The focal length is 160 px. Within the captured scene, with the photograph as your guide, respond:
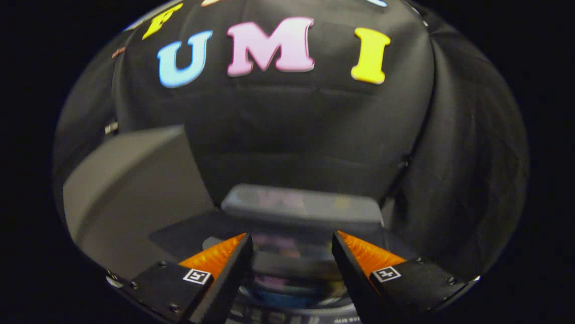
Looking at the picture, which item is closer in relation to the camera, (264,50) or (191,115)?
(264,50)

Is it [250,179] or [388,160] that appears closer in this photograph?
[388,160]

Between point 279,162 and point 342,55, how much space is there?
58.0 centimetres

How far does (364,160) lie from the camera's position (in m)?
0.661

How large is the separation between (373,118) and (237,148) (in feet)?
1.952

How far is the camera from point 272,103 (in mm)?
582

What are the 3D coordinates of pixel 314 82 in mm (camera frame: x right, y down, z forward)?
(95, -334, 520)

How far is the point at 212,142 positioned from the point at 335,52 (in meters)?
0.679

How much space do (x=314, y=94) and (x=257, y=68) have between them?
252 mm

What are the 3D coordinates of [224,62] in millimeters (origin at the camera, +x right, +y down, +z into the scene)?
(-262, -465, 500)

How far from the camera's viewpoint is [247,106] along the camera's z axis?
60.0 centimetres

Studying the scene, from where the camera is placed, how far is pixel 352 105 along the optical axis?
1.789ft

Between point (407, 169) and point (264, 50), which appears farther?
point (407, 169)

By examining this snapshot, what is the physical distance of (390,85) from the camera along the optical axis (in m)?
0.470

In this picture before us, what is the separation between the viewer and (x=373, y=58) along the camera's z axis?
1.381 ft

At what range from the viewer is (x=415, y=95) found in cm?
46.2

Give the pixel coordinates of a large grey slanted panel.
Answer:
(128, 194)

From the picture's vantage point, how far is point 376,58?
0.417 meters
